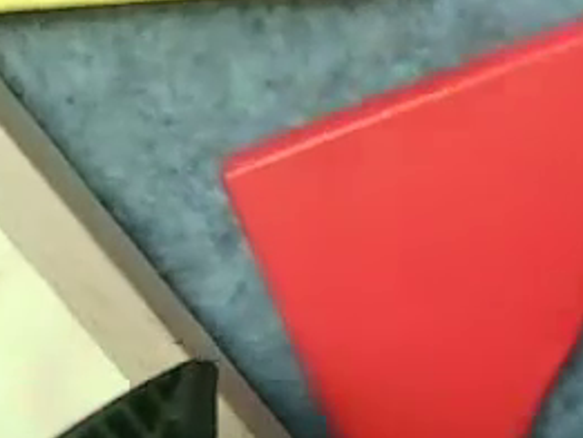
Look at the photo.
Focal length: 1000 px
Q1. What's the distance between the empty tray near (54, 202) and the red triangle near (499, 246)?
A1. 5.6cm

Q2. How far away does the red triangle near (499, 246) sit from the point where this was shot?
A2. 12.2cm

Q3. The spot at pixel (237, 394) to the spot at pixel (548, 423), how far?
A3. 4.3cm

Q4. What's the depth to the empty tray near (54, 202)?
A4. 12.8cm

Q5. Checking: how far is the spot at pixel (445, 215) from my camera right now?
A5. 12.2cm

